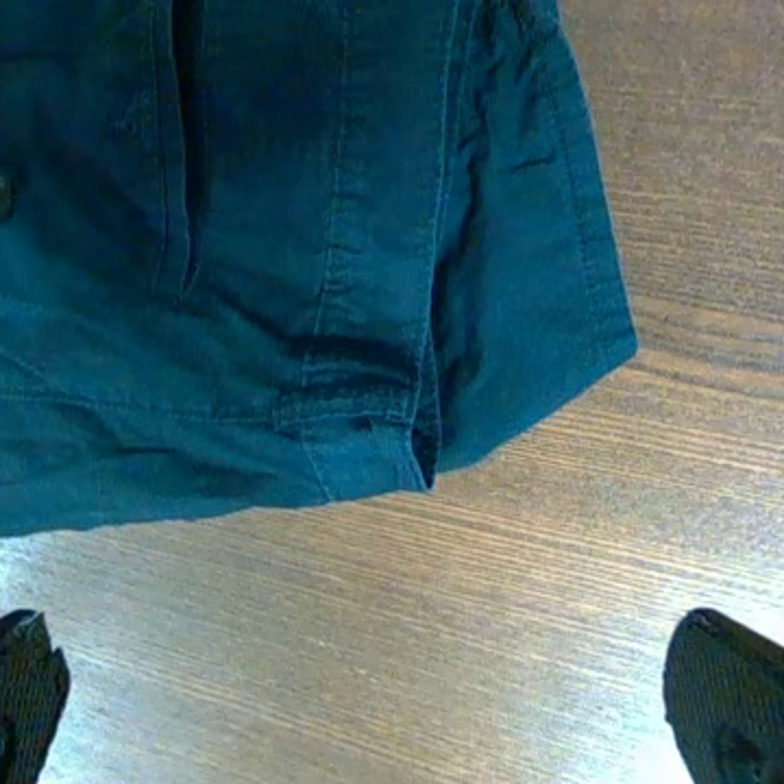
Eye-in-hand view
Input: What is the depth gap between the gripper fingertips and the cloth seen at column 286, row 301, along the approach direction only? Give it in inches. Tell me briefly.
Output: About 7.0 in.
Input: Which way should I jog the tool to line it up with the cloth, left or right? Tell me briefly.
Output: Left, as far as I can tell.
